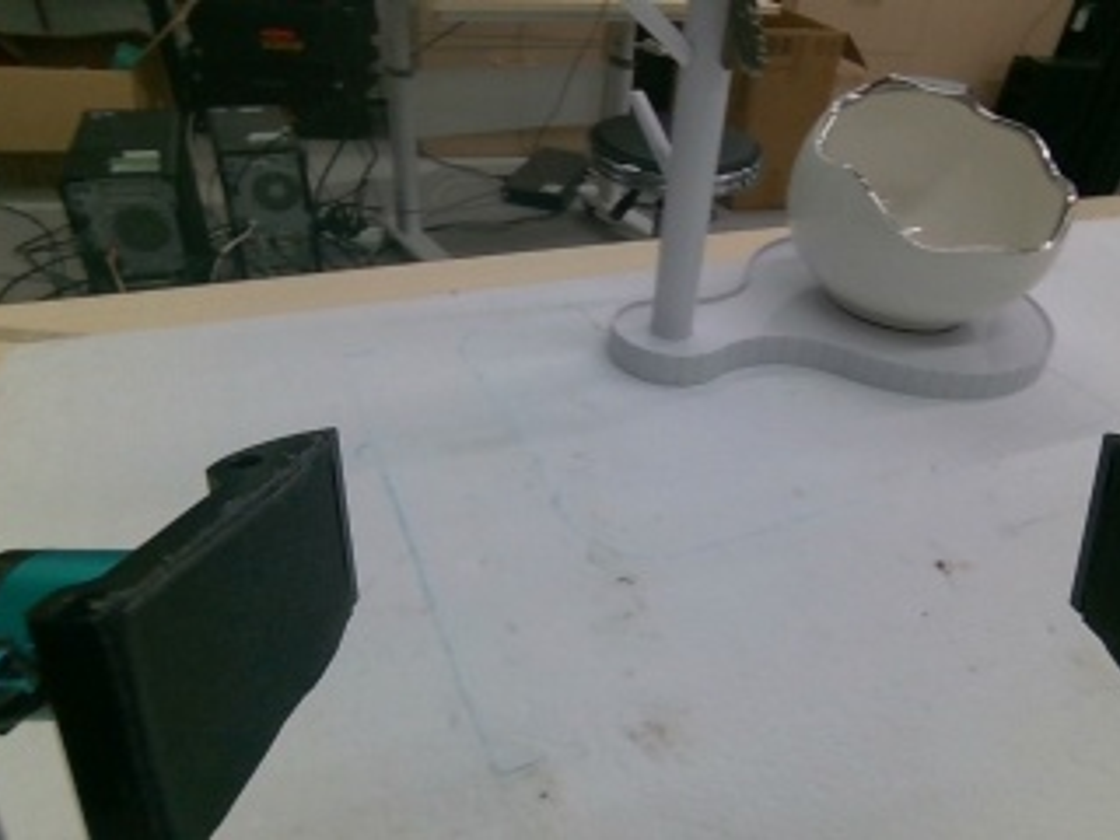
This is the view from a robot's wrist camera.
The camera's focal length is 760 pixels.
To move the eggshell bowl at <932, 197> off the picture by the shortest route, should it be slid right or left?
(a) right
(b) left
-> a
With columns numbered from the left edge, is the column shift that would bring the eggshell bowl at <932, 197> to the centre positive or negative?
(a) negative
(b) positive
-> a
